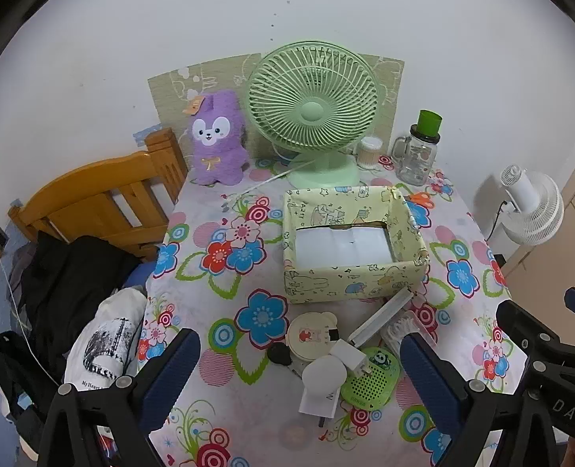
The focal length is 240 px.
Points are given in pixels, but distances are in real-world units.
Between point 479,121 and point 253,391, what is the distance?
34.37 inches

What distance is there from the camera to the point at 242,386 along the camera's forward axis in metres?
0.28

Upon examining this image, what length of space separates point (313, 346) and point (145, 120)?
63.5 cm

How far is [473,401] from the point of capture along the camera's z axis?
0.05 metres

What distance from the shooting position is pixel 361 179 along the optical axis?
550 millimetres

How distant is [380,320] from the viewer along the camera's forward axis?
0.964 ft

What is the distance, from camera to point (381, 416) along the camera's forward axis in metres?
0.24

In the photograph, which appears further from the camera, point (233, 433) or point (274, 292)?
point (274, 292)

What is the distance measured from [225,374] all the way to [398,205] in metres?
0.38

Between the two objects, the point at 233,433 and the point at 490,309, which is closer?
the point at 233,433

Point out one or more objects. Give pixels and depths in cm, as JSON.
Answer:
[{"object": "round cream case", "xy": [311, 335], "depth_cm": 31.9}, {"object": "green panda speaker", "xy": [370, 377], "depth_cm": 27.4}, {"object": "yellow cartoon-print box", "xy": [354, 280], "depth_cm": 30.0}, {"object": "long white bar", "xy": [379, 316], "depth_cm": 29.7}, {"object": "green fan", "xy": [314, 112], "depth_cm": 33.2}, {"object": "white plug adapter", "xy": [323, 385], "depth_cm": 24.3}]

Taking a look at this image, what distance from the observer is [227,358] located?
31.0 cm

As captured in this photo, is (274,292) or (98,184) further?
(98,184)

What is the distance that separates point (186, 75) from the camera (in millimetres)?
436

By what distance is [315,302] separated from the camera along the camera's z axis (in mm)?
361

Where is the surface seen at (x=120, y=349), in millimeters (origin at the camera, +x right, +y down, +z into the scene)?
(-401, 258, 425)

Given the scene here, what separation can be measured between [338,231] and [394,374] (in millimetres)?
264

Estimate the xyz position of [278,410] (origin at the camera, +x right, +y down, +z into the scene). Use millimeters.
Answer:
(-14, 232, 259)
